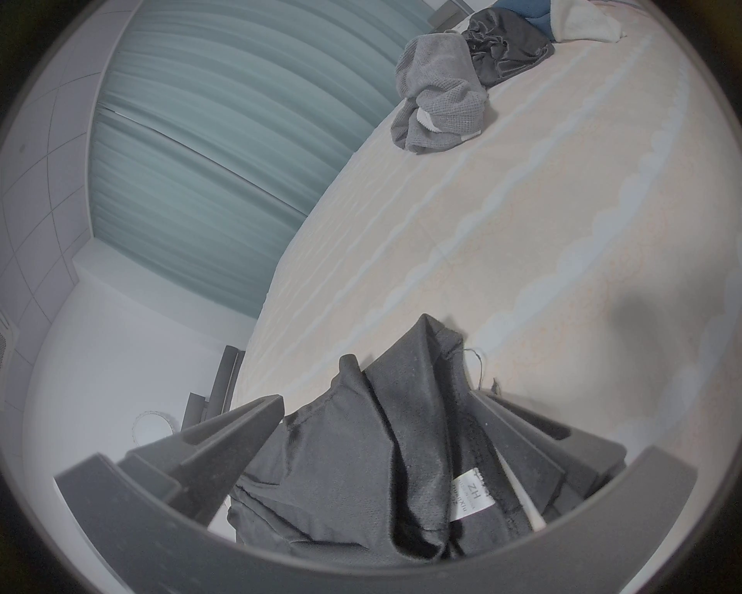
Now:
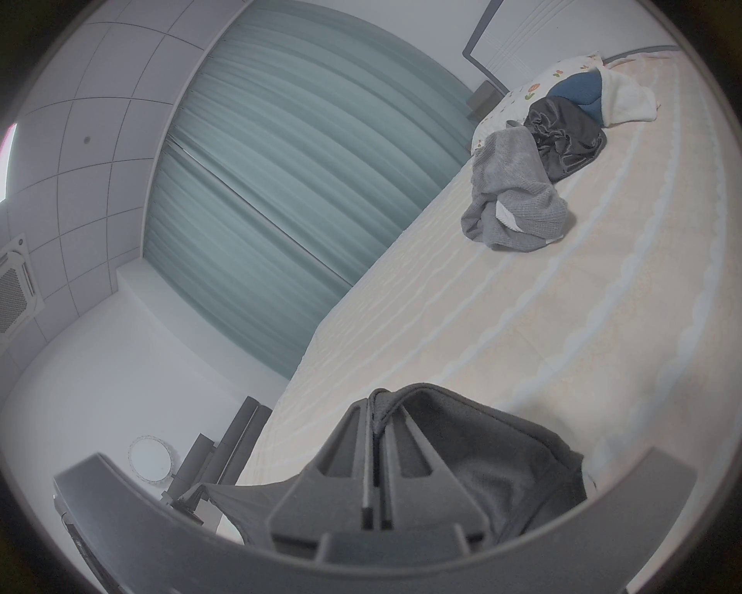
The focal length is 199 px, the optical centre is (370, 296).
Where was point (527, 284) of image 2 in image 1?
[436, 179]
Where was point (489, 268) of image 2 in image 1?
[409, 172]
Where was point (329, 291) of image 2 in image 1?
[286, 227]
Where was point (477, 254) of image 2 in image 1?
[403, 161]
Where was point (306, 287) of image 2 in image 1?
[262, 224]
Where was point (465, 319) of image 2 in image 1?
[380, 222]
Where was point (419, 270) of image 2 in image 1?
[357, 186]
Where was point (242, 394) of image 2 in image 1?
[221, 345]
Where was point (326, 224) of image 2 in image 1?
[274, 154]
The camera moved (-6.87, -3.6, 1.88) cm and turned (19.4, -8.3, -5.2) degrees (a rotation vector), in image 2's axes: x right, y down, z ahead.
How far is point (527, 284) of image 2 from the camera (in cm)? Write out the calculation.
Match in image 1: (436, 179)
Lens distortion: too large to triangulate
Depth ≈ 19.1 cm
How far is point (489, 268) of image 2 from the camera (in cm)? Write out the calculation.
Match in image 1: (409, 172)
Lens distortion: too large to triangulate
Depth ≈ 26.9 cm
